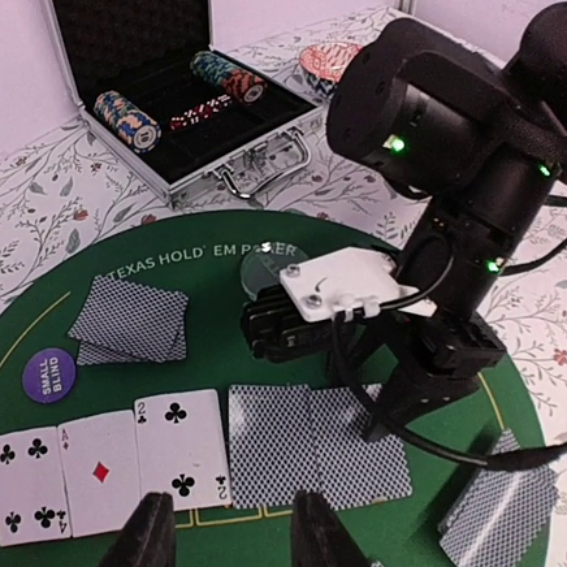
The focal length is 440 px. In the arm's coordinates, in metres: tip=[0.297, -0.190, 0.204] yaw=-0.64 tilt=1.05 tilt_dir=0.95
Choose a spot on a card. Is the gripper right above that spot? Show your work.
Card: pixel (25, 466)
Spot straight below the gripper: (243, 539)
Error right in the image ≈ -0.158 m
Error up in the image ≈ 0.041 m
Image right, in the arm's axes = (cos(yaw), sin(yaw)) = (cos(-0.64), sin(-0.64)) = (0.802, -0.597)
Image up, in the arm's axes = (-sin(yaw), cos(yaw)) = (0.597, 0.802)
Move = error right × image right + error up × image up = -0.158 × (0.802, -0.597) + 0.041 × (0.597, 0.802) = (-0.102, 0.127) m
Goal = tip + move = (0.297, -0.190) + (-0.102, 0.127) = (0.195, -0.063) m
Distance to move = √((-0.102)² + 0.127²) = 0.163 m
Lined up (within 0.02 m)? 0.163 ≥ 0.02, so no
